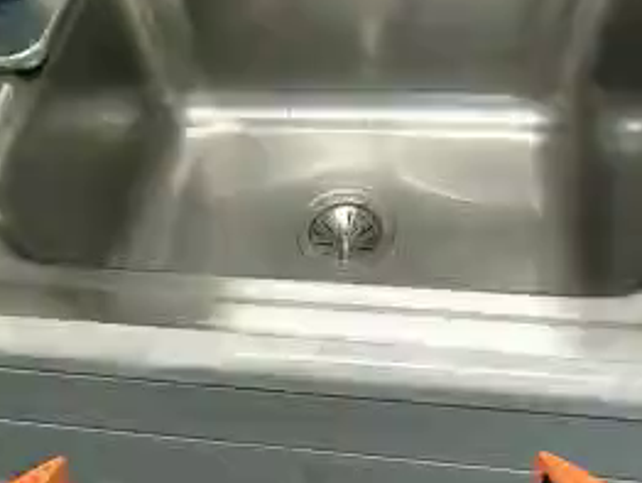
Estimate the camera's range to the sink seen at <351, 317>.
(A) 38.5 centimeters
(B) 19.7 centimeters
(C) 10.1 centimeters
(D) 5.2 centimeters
(A)
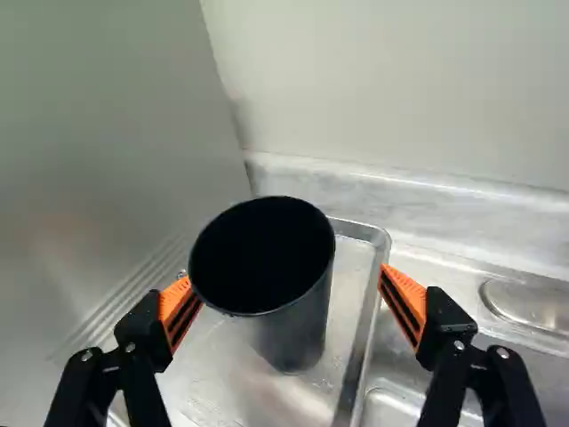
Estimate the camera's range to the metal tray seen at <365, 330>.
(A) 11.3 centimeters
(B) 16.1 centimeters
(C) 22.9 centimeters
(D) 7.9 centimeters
(C)
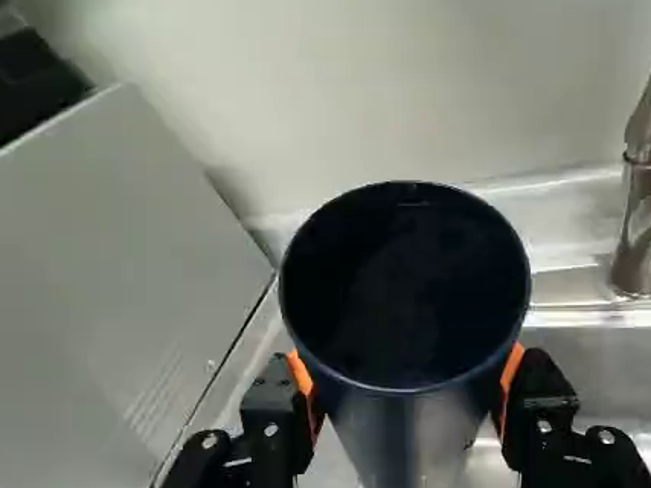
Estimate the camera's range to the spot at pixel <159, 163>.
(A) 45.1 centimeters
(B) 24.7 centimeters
(A)
